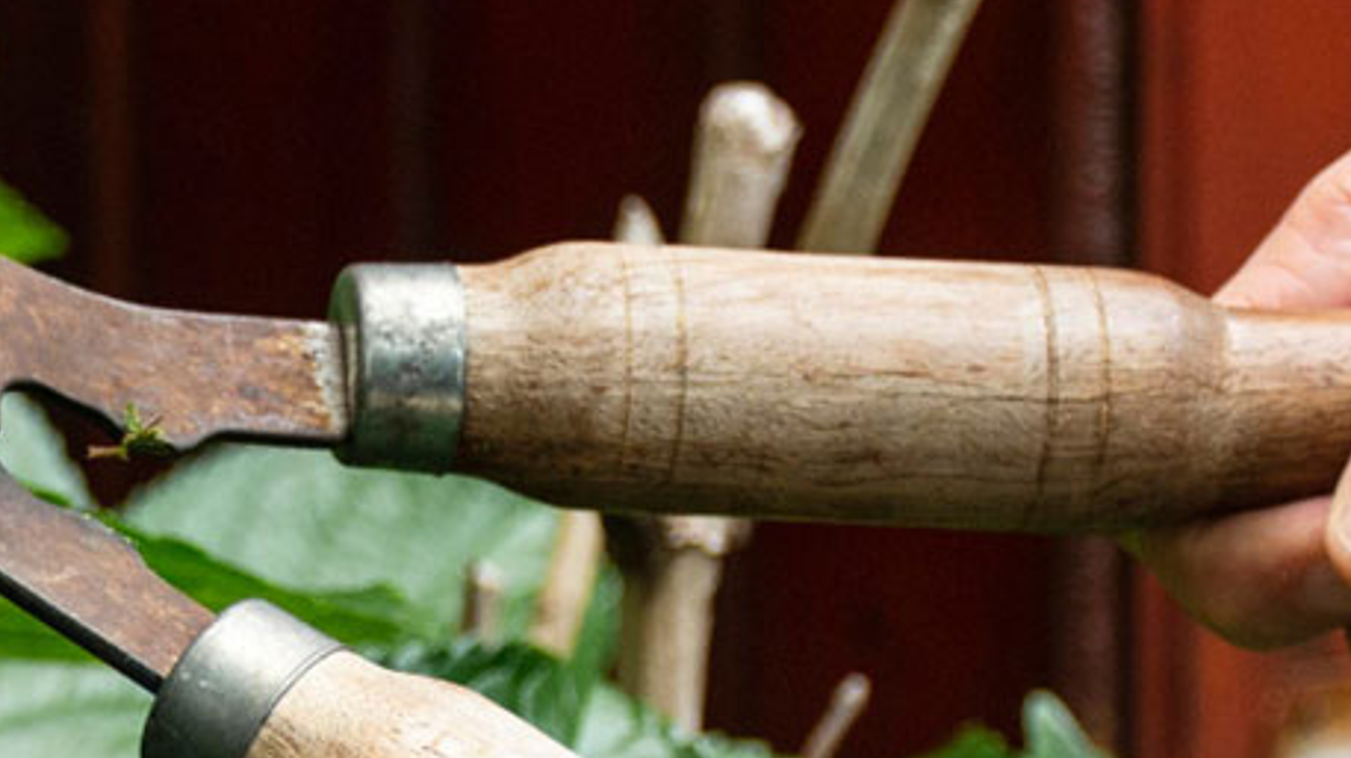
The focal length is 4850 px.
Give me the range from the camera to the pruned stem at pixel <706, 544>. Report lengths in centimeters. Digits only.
82.1
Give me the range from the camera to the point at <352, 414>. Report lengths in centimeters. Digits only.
61.1
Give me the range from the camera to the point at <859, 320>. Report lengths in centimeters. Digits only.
61.1
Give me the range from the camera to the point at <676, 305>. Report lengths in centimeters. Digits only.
60.8
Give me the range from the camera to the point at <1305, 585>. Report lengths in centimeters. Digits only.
62.7
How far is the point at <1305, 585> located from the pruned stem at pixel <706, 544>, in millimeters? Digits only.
200
